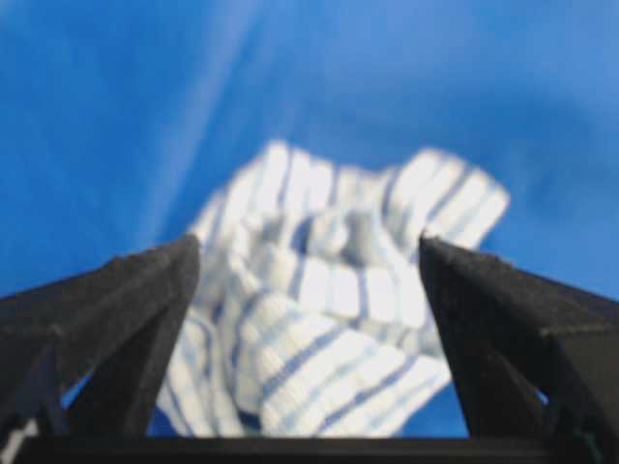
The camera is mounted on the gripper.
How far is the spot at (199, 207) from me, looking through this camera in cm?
31.8 cm
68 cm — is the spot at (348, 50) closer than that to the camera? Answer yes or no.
yes
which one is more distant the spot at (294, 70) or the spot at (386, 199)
the spot at (294, 70)
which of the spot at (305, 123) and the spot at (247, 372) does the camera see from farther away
the spot at (305, 123)
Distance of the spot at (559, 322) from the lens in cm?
9.0 cm
